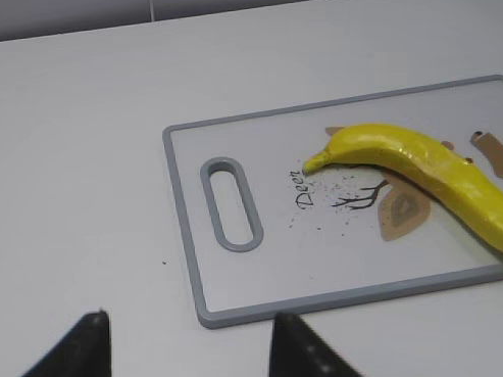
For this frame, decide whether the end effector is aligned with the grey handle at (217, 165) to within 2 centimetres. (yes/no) no
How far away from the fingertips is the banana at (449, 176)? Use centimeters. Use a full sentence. The banana at (449, 176) is located 36.6 centimetres from the end effector's fingertips.
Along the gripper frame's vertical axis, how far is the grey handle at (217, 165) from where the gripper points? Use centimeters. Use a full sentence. The TCP, moving up or down in the gripper's own frame to center on the grey handle at (217, 165), needs to go 4.8 centimetres down.
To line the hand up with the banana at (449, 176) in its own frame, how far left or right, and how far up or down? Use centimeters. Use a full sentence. In the tool frame, pointing the fingers straight at the banana at (449, 176) calls for a shift of 21.3 centimetres right and 3.9 centimetres down.
